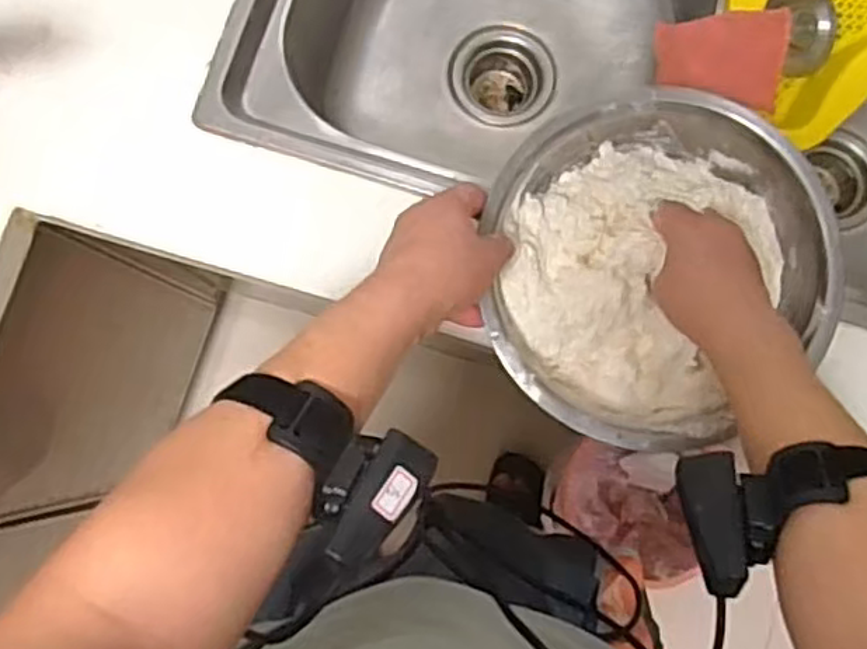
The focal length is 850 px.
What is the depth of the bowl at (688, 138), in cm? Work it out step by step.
Edges: (661, 86), (661, 451)
True size ≈ 25.8 cm
Apparent size = 451 - 86 = 365 px
Depth = focal length · true size / apparent size = 850 · 25.8 / 365 = 60.1 cm
